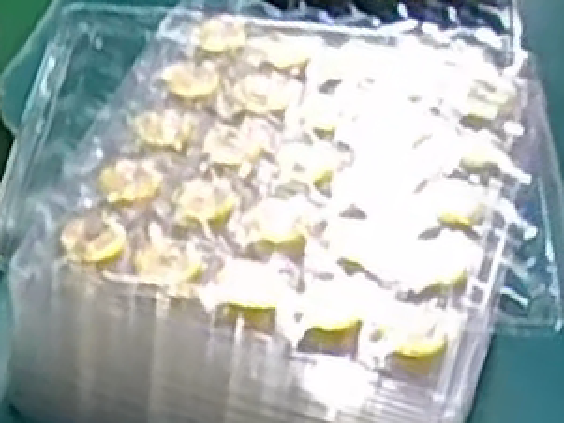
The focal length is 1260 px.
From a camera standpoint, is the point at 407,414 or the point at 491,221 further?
the point at 491,221

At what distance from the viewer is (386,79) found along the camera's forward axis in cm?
45.0

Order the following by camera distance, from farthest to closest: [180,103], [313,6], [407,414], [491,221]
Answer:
[313,6] → [180,103] → [491,221] → [407,414]

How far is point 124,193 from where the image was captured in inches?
15.70

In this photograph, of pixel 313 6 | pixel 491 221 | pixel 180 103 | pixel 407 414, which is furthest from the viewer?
pixel 313 6

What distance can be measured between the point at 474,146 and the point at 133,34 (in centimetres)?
12.9

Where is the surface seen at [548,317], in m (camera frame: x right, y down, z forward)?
(0.077, 0.031, 0.373)

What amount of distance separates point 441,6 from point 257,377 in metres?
0.316

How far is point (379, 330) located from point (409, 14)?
0.958 feet

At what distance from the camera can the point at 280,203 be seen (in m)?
0.401

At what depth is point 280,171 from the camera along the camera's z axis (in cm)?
41.2

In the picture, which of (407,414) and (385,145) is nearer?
(407,414)

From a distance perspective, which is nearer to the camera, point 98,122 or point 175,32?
point 98,122

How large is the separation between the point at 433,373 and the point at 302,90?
4.95 inches

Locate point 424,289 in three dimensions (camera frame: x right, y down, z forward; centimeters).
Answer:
(4.2, 2.3, 38.0)

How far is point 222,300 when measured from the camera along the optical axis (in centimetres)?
36.8

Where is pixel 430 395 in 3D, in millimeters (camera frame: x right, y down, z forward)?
(41, 52, 356)

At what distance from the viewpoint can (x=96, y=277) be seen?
37.3 cm

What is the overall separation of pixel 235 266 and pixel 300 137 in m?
0.067

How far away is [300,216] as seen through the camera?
1.301ft

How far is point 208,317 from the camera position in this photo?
368mm

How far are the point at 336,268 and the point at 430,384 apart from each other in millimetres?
46

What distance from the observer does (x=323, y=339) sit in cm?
36.5
